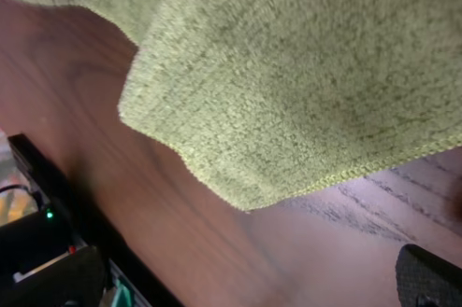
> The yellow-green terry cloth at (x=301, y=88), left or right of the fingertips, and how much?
right by 1.9 cm
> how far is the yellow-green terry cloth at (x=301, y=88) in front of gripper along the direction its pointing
approximately 2.8 cm
